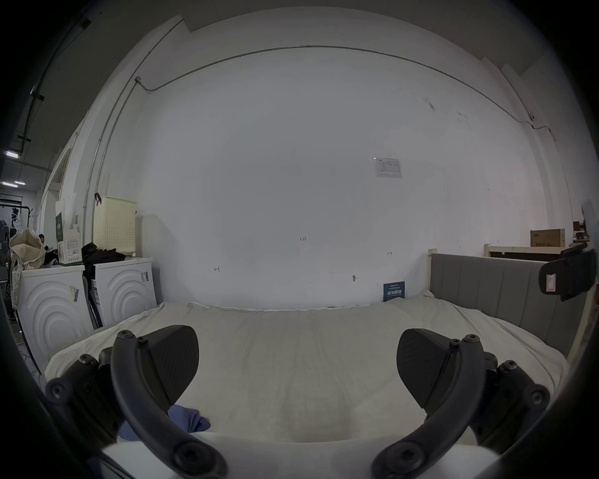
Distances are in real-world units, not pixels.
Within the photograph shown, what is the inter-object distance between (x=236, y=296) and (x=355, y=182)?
1176 millimetres

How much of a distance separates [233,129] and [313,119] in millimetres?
662

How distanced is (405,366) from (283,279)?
1142 millimetres

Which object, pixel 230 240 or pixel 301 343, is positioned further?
pixel 230 240

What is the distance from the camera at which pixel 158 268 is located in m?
1.248

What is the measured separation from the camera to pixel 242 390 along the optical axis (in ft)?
1.240

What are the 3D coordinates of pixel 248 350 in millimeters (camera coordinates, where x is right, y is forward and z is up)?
(-204, 599, -439)

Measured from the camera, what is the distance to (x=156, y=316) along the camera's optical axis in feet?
2.549

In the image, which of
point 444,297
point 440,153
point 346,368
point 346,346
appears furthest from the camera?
point 440,153

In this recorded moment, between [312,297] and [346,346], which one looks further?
[312,297]

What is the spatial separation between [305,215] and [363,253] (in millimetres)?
476

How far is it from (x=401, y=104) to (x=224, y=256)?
2.042 m

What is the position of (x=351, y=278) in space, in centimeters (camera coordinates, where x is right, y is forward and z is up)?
(35.0, 116.7, -26.1)

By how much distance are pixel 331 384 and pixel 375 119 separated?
5.613 ft

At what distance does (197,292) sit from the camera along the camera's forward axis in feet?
3.996

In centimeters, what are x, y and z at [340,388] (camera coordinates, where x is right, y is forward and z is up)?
(11.8, 39.0, -42.9)

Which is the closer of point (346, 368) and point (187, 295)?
point (346, 368)

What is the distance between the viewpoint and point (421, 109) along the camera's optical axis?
45.12 inches

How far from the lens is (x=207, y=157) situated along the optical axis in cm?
123.6

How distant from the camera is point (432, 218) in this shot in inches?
44.95

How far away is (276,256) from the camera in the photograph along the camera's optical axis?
1.192 metres

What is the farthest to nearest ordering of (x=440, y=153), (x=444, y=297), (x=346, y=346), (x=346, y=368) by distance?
(x=440, y=153)
(x=444, y=297)
(x=346, y=346)
(x=346, y=368)

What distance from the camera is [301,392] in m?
0.383
